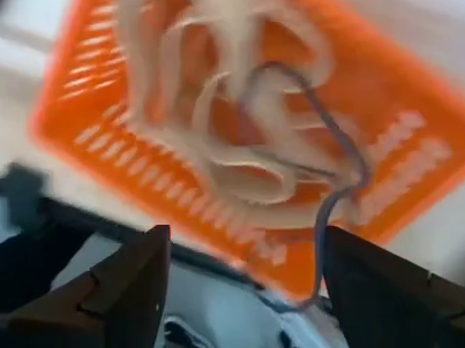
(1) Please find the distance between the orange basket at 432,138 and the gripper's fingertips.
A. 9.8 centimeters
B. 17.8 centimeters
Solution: A
